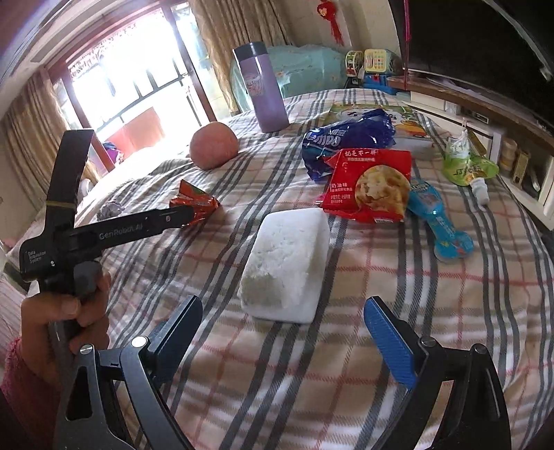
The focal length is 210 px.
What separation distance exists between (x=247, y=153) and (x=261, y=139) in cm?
7.0

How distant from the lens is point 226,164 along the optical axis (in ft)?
1.074

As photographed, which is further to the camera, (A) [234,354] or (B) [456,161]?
(B) [456,161]

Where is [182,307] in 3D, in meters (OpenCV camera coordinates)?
(-0.048, 0.034, 0.093)

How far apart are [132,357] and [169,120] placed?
12.076 feet

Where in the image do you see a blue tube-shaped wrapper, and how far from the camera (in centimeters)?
(439, 225), 13.9 centimeters

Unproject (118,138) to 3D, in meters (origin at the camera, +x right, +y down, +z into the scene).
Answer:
(-2.446, -1.495, 2.248)

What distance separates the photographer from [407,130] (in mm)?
234

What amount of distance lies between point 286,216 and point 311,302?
0.066 meters

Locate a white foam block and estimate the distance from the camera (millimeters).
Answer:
(287,267), 132 millimeters

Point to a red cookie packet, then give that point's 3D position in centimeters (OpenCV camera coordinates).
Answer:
(371, 183), at (7.2, -4.3, 15.6)

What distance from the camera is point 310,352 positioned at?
0.386 feet

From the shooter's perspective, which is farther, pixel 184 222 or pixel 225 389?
pixel 184 222

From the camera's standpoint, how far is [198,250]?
0.211 meters

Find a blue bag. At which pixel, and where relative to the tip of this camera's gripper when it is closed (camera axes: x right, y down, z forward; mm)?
(346, 142), offset (66, -134, 67)

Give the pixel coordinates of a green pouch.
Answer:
[467, 162]

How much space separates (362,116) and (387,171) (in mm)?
86

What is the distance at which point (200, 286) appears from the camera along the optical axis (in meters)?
0.183

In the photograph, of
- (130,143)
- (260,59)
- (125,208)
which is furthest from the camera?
(130,143)

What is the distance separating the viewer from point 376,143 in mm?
188

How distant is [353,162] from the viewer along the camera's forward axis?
155mm

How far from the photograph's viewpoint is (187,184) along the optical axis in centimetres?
22.9
